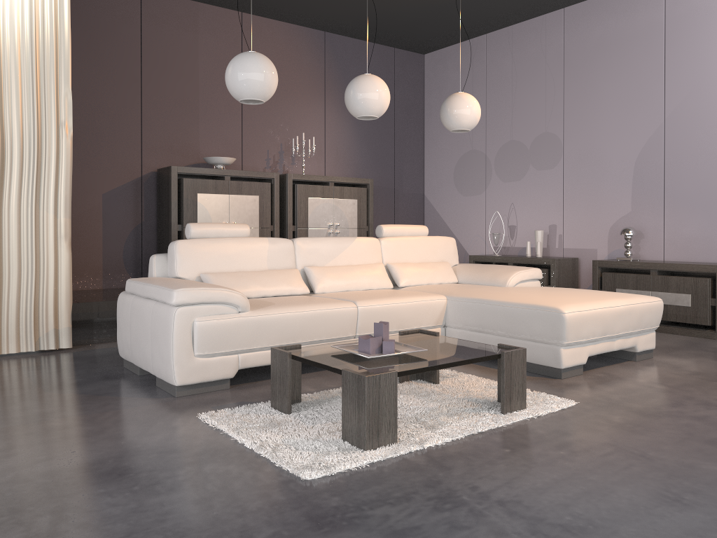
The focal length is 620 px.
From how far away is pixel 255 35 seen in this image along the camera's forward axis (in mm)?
6305

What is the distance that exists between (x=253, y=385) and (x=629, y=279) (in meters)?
3.39

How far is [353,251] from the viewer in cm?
439

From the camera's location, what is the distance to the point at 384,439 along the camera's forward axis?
89.6 inches

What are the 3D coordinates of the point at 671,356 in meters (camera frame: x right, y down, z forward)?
(2.00, 0.76, 3.98)

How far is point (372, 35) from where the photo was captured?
694 cm

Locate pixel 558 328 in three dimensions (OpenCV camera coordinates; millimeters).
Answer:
(1078, 488, 3346)

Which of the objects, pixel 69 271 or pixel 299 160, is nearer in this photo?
pixel 69 271

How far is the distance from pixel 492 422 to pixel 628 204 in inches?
145

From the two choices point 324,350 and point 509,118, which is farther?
point 509,118

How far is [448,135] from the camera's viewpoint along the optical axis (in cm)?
737

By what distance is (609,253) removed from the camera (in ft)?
18.8

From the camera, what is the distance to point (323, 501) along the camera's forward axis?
1843 mm

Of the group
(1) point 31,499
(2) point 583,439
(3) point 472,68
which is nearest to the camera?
(1) point 31,499

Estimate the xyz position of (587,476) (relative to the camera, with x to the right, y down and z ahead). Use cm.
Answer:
(75, 78, 203)

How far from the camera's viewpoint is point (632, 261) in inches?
202

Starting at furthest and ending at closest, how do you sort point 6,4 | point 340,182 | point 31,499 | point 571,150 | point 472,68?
1. point 472,68
2. point 340,182
3. point 571,150
4. point 6,4
5. point 31,499

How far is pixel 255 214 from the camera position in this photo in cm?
586

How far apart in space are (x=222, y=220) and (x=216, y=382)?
274 centimetres

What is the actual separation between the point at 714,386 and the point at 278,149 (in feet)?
14.9

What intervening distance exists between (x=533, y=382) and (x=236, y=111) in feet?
13.6

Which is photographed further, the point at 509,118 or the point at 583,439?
the point at 509,118

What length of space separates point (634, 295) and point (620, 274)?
1.42 metres
